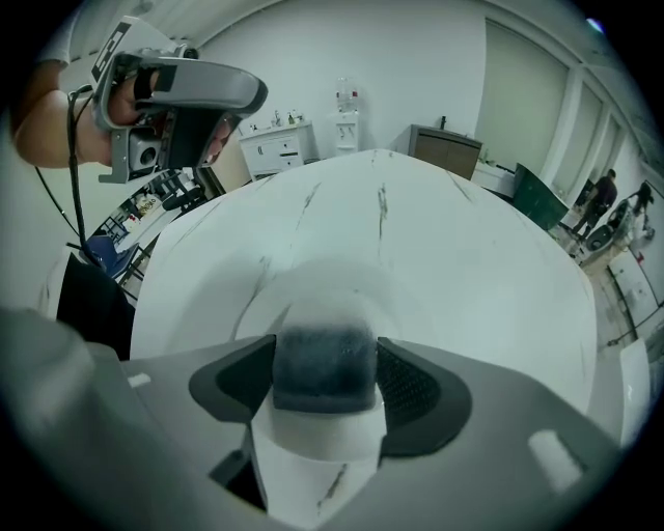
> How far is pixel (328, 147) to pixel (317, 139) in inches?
4 in
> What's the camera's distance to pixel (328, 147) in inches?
41 in
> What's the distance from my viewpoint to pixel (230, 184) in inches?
49 in
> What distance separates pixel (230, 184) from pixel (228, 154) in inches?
11 in
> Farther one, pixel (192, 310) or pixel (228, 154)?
pixel (228, 154)
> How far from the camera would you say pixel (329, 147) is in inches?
41 in
